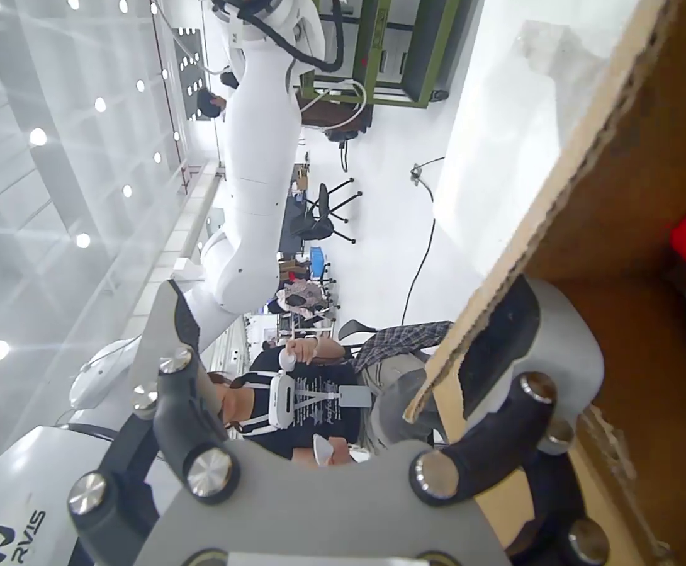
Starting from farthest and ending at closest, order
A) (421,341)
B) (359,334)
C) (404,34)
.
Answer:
(359,334)
(404,34)
(421,341)

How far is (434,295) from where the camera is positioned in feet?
6.076

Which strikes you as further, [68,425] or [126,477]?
[68,425]

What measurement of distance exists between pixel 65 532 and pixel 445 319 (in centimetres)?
170.9

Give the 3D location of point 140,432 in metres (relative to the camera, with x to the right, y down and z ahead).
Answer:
(-0.054, 0.040, 0.078)

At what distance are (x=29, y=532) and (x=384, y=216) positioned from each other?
2460mm

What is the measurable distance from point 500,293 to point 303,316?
4076 mm

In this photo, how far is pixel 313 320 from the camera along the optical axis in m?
4.078

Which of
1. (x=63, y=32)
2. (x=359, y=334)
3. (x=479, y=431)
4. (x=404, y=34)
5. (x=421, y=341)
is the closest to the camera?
(x=479, y=431)

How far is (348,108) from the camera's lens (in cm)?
258.6

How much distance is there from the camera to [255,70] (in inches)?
10.88

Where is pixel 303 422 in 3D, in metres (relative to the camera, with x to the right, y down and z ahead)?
(-0.135, 0.455, 0.988)

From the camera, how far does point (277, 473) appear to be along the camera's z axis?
0.059 m

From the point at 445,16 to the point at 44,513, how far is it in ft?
6.137

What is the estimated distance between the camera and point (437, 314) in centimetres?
183.0

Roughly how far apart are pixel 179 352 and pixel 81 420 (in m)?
0.458

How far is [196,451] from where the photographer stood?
64mm

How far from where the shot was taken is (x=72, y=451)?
1.082 ft

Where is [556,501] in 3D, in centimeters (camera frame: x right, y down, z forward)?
(5.0, 5.1, 6.8)

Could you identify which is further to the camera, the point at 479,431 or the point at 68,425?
the point at 68,425

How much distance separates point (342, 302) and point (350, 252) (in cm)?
77.0

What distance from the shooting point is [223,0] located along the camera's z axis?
0.699 feet
